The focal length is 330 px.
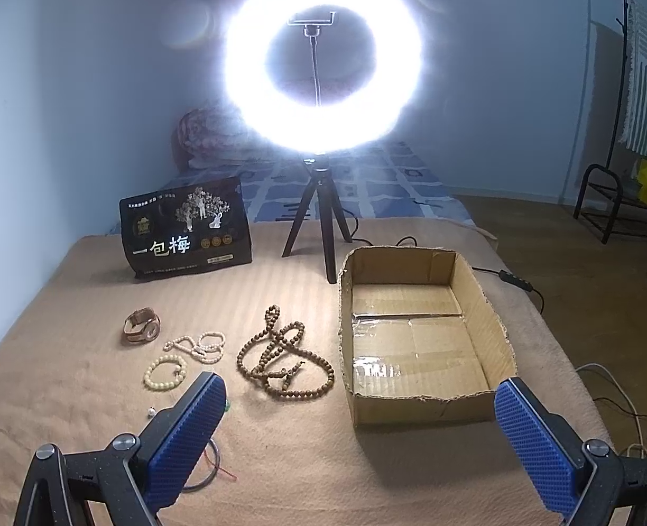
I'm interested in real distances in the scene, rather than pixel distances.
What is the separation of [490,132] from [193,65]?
1.611 m

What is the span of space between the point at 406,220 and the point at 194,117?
91.9cm

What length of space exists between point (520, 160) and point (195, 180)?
1772mm

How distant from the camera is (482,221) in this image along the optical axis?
149.0 centimetres

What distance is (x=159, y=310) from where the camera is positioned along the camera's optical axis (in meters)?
0.470

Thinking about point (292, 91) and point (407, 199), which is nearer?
point (292, 91)

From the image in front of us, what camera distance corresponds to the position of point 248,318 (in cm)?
44.9

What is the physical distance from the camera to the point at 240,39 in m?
0.377

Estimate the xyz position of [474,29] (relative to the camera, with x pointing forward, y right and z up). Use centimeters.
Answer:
(126.9, 75.6, 127.3)

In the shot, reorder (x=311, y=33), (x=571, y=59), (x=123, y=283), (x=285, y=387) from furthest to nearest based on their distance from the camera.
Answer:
1. (x=571, y=59)
2. (x=123, y=283)
3. (x=311, y=33)
4. (x=285, y=387)

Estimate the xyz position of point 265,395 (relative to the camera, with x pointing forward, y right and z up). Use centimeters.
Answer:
(33.5, -6.7, -14.5)

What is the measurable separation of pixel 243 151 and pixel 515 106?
1.500 metres

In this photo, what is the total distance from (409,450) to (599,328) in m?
0.991

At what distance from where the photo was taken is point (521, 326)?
0.407 metres

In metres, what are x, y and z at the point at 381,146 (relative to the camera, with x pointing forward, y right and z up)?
(1.446, 0.262, 0.549)

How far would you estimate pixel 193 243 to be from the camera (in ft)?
1.753

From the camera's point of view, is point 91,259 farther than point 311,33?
Yes

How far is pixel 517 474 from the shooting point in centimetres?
22.4

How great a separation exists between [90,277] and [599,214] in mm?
2596

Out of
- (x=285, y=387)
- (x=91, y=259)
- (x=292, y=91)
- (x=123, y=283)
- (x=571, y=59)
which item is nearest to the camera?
(x=285, y=387)

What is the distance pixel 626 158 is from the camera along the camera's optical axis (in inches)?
54.57

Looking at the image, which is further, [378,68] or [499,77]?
[499,77]

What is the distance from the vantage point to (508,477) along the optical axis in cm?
22.4
